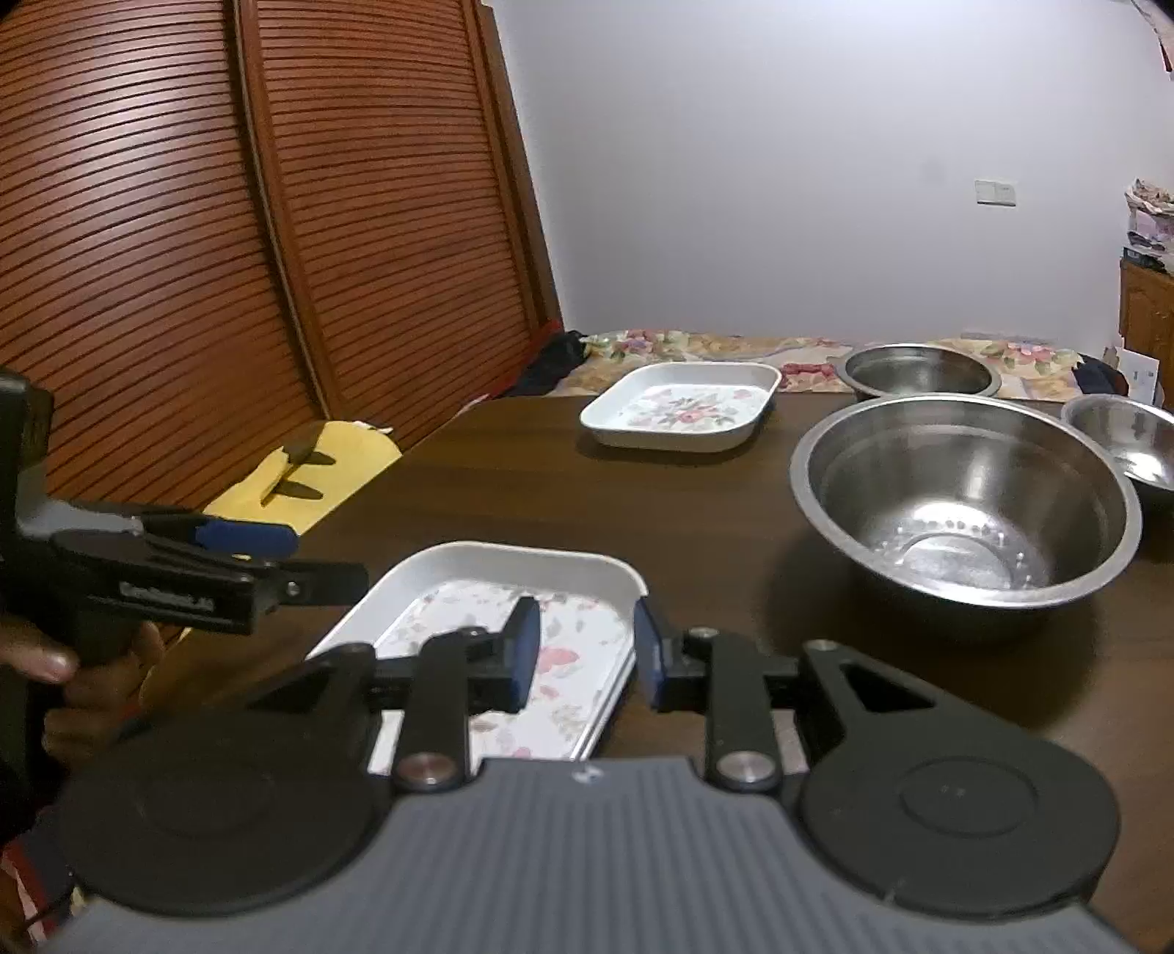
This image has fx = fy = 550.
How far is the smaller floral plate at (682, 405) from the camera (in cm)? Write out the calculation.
Actual size ≈ 14.9 cm
Edge pixels: (586, 407), (765, 407)
Apparent size = 765 − 586 = 179 px
Depth = focal length × actual size / apparent size = 550 × 14.9 / 179 = 45.8 cm
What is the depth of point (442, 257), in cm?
113.9
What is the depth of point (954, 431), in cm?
25.5
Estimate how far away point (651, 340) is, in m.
1.510
